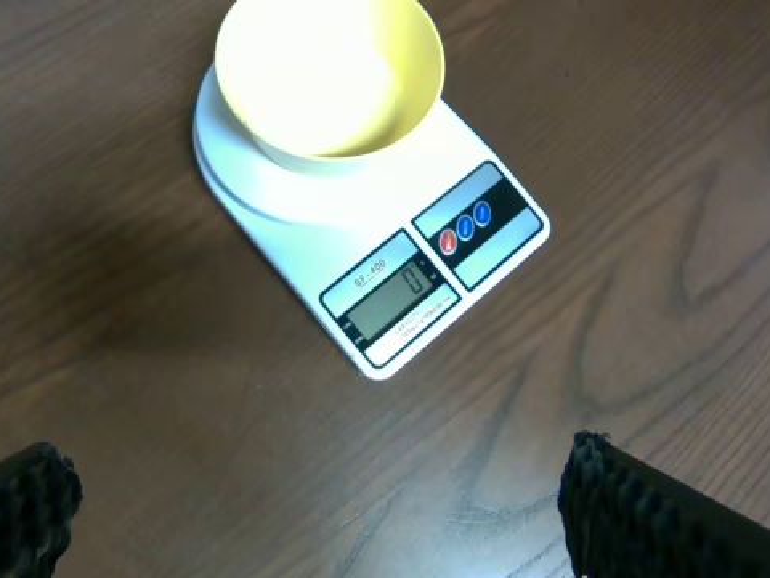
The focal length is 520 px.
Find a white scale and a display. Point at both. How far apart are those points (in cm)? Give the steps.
White scale: pixel (390, 240), depth: about 31.0 cm
Display: pixel (408, 283), depth: about 30.8 cm
Gap in the image plane: about 2.8 cm
Depth gap = 31.0 - 30.8 = 0.2 cm
Total distance = sqrt(gap in the image plane^2 + depth gap^2) = sqrt(2.8^2 + 0.2^2) = 2.8 cm
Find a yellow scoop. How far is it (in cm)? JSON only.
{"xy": [329, 65], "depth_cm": 31.4}
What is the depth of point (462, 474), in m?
0.300
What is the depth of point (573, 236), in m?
0.339
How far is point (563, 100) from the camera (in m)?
0.364
